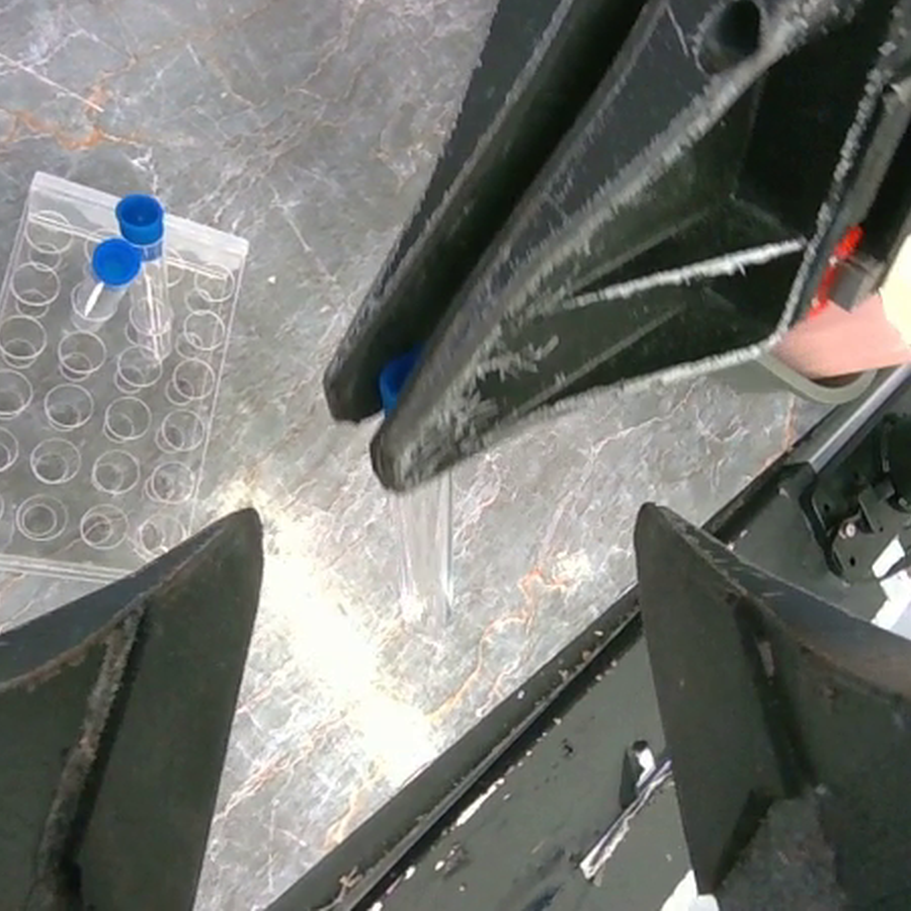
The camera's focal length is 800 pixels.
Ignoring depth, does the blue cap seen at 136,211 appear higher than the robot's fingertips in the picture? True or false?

true

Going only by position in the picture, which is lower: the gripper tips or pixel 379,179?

the gripper tips

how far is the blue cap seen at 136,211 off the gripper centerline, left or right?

left by 9 cm

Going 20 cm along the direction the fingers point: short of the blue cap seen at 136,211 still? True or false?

false

